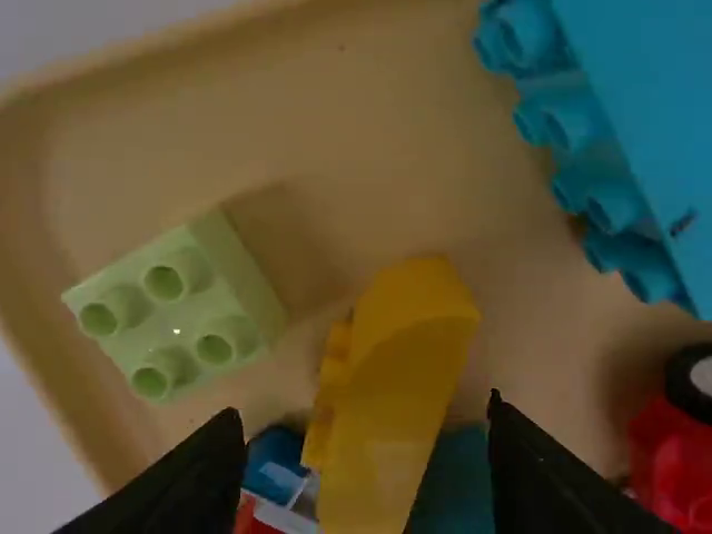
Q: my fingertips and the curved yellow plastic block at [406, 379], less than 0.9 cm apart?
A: No
